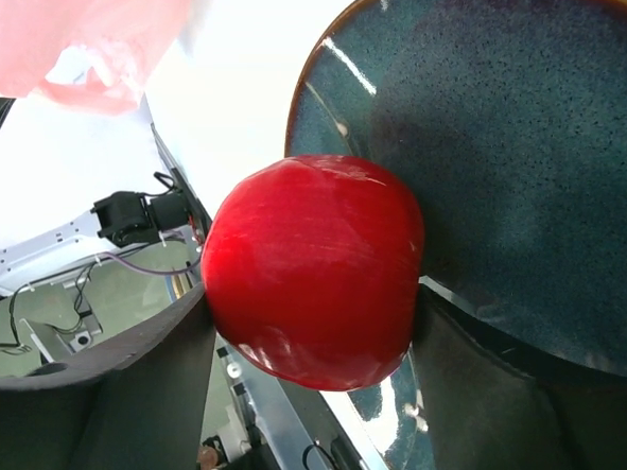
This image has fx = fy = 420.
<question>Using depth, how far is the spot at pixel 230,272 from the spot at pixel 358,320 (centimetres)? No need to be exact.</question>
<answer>4 centimetres</answer>
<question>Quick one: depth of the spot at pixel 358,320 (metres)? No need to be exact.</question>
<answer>0.11 metres</answer>
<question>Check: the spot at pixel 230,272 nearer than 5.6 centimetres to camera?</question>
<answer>no</answer>
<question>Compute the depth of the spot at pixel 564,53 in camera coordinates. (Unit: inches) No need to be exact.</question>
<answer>3 inches</answer>
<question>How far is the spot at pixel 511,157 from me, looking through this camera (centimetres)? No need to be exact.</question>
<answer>10 centimetres</answer>
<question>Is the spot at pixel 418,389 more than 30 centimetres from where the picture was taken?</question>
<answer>no</answer>
